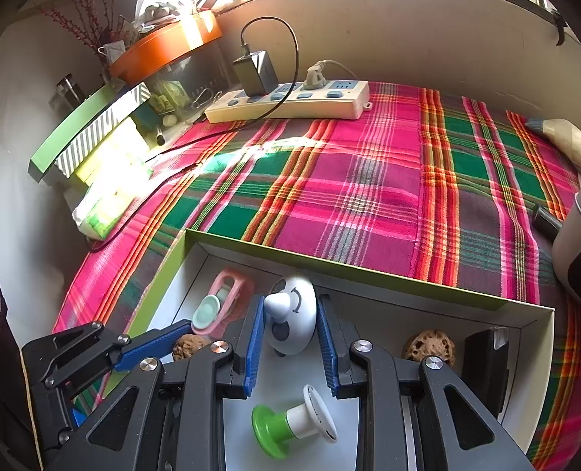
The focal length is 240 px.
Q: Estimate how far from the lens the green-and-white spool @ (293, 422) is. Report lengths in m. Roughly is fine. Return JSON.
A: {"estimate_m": 0.08}
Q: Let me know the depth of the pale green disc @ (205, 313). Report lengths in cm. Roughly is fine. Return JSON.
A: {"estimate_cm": 13}
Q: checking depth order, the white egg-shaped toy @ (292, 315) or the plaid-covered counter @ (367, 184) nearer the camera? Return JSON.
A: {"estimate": "white egg-shaped toy"}
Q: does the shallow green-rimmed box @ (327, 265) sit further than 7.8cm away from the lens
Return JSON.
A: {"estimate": true}
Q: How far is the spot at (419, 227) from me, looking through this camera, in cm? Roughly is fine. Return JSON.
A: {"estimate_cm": 15}
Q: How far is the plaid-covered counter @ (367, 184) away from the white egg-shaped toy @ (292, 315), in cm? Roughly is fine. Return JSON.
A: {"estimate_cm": 12}
